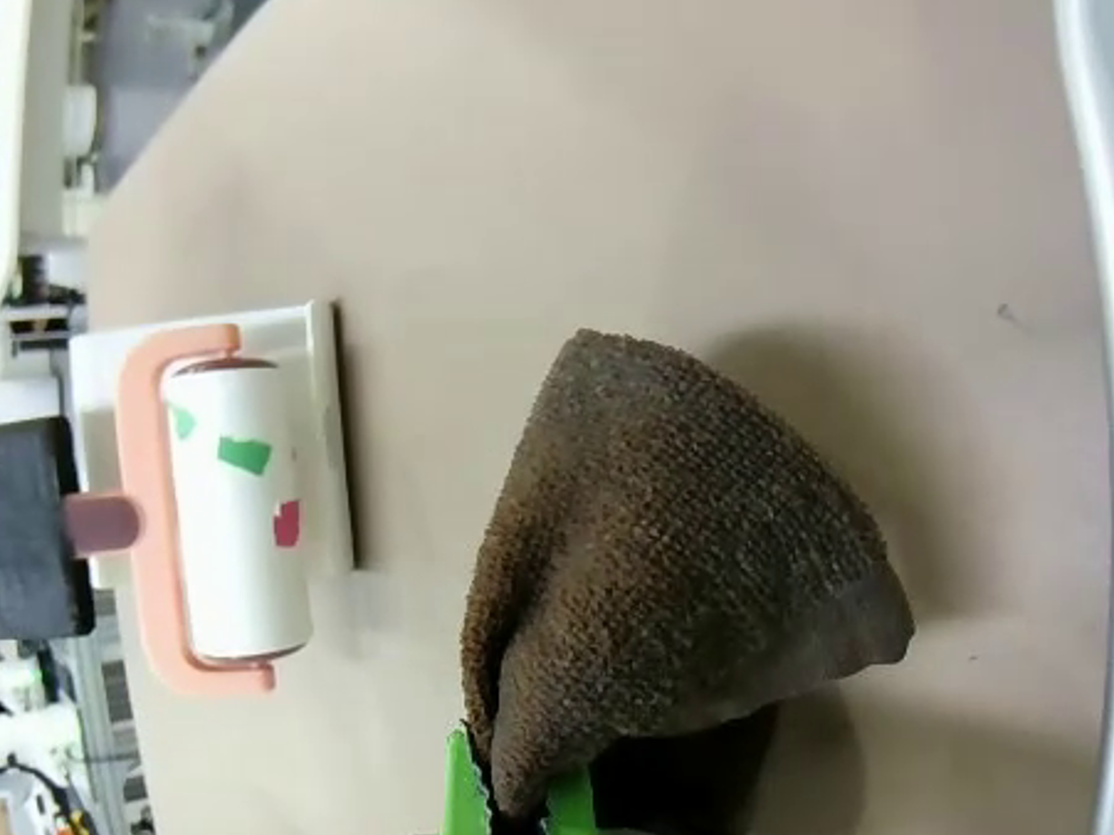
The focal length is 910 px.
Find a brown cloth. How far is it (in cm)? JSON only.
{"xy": [678, 574], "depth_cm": 12.0}
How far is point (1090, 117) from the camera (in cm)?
9.9
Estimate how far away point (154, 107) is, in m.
2.998
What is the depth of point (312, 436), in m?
0.340
